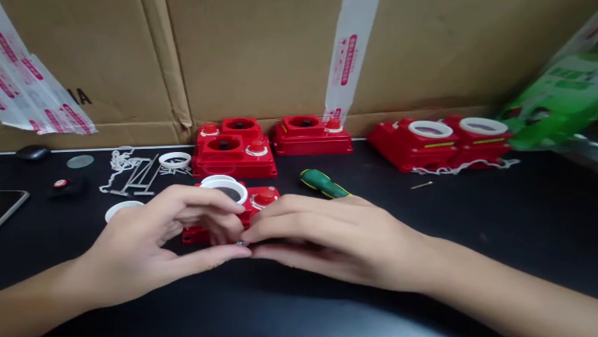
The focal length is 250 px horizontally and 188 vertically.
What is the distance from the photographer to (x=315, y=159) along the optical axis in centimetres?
45.8

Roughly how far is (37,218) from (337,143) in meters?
0.477

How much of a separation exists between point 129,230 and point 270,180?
10.73 inches

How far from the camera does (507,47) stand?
18.16 inches

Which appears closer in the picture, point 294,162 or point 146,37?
point 146,37

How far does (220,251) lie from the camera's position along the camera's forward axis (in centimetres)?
16.1

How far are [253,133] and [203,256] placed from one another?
0.282 m

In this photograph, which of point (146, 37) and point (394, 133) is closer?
point (146, 37)

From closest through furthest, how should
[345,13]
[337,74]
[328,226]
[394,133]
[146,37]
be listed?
[328,226]
[146,37]
[345,13]
[337,74]
[394,133]

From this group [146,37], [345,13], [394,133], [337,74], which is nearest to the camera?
[146,37]

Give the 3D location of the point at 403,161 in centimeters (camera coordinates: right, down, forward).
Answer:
(14.7, -1.0, 44.1)

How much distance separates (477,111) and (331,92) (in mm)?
265

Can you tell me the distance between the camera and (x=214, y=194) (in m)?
0.149

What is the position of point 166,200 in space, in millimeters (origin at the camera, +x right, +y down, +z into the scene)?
(-79, 26, 132)

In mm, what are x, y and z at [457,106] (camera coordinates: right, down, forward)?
(250, -133, 528)

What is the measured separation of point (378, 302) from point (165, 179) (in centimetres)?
32.1

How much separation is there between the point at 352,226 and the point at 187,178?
28.2cm

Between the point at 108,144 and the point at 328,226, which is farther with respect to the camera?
the point at 108,144

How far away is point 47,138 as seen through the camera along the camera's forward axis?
1.106ft

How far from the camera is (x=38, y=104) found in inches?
11.71

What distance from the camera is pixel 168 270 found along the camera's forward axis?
0.141m

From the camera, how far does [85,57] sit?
0.280 meters

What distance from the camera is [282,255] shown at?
0.180 meters
